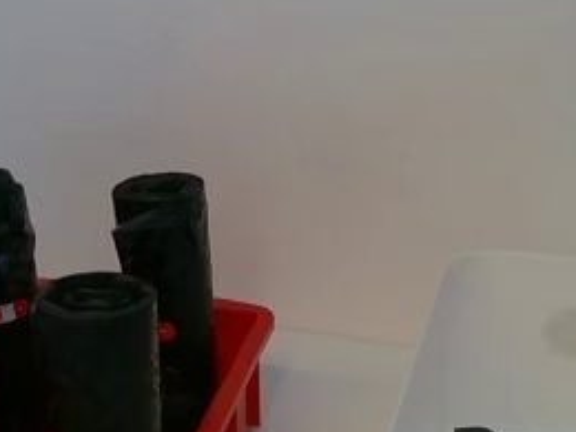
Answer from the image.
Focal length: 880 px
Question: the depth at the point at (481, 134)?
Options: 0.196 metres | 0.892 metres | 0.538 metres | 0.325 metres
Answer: 0.538 metres

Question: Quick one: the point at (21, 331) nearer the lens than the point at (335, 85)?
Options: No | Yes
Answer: Yes

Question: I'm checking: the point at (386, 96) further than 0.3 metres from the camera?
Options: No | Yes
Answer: Yes

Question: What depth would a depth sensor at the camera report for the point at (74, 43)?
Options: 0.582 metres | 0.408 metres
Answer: 0.582 metres

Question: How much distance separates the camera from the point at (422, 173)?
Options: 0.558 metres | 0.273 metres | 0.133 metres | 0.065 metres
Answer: 0.558 metres

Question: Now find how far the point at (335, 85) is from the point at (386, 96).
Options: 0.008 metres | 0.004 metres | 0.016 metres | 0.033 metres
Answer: 0.033 metres

